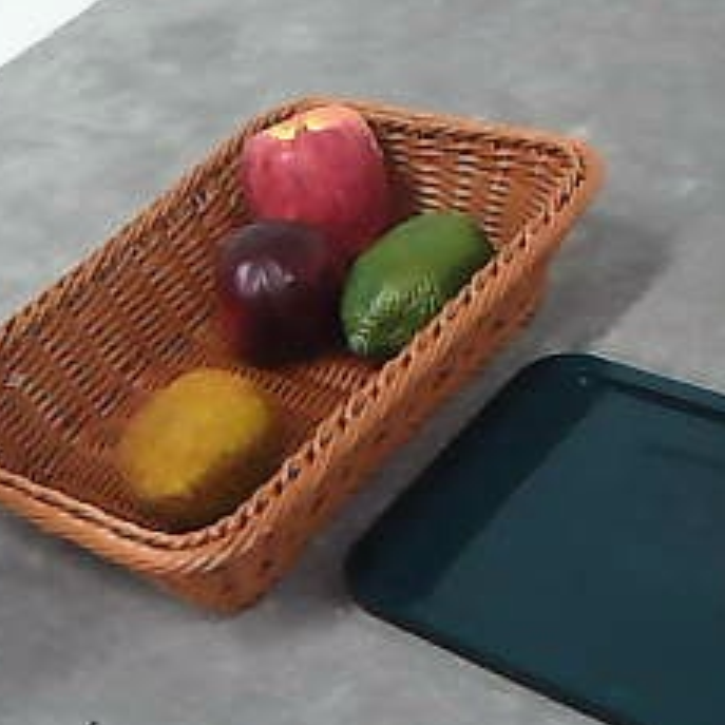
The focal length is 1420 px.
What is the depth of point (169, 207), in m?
0.669
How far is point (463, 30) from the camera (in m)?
0.861
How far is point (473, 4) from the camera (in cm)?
88.2
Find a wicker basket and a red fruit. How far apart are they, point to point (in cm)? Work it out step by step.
Wicker basket: pixel (20, 425), depth ≈ 63.5 cm
Red fruit: pixel (308, 166), depth ≈ 64.9 cm
Gap in the image plane ≈ 17.5 cm
Depth gap = 64.9 - 63.5 = 1.4 cm
Straight-line distance = sqrt(gap in the image plane^2 + depth gap^2) = sqrt(17.5^2 + 1.4^2) = 17.6 cm
